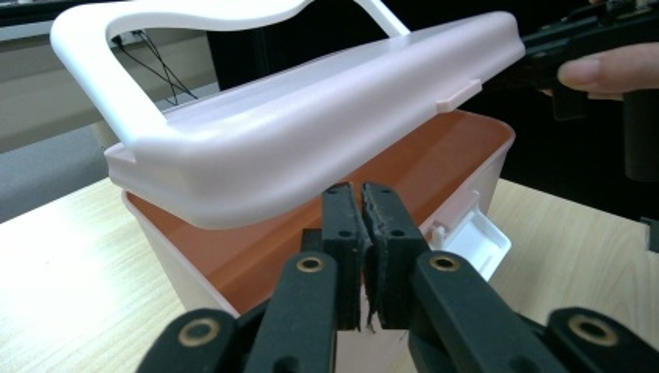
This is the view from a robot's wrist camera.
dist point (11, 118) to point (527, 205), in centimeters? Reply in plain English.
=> Point (11, 118) and point (527, 205) sit about 158.2 centimeters from each other.
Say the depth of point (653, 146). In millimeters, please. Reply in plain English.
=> The distance between the lens and point (653, 146) is 204 millimeters.
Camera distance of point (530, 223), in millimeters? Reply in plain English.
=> The range from the camera to point (530, 223) is 341 millimeters.
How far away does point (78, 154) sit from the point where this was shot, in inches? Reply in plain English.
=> Seen from the camera, point (78, 154) lies at a depth of 71.2 inches.
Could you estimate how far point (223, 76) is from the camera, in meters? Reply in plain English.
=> Measured from the camera, point (223, 76) is 1.394 meters away.
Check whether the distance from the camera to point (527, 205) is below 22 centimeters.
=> no
